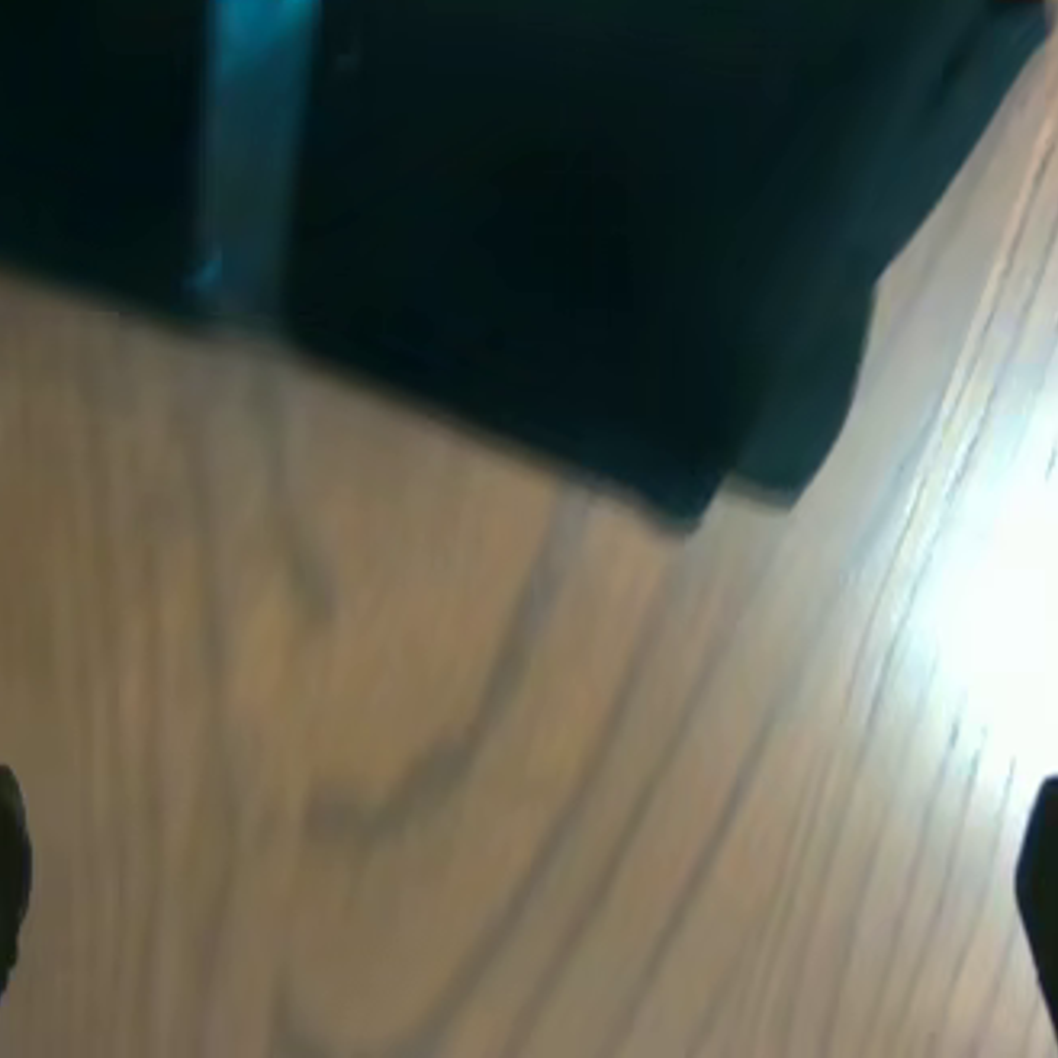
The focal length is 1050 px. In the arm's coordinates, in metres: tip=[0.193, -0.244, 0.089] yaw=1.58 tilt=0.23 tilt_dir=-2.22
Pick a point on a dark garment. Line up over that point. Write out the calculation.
Dark garment: pixel (654, 98)
Spot straight below the gripper: (624, 509)
Gap right in the image ~ 0.004 m
Gap up in the image ~ 0.070 m
Image right, in the arm's axes = (cos(yaw), sin(yaw)) = (cos(1.58), sin(1.58)) = (-0.009, 1.000)
Image up, in the arm's axes = (-sin(yaw), cos(yaw)) = (-1.000, -0.009)
Move = gap right * image right + gap up * image up = 0.004 * (-0.009, 1.000) + 0.070 * (-1.000, -0.009) = (-0.070, 0.003) m
New position = tip + move = (0.193, -0.244) + (-0.070, 0.003) = (0.123, -0.241) m
Distance to move = sqrt((-0.070)**2 + 0.003**2) = 0.070 m
Lined up already (within 0.02 m)? 0.070 >= 0.02, so no
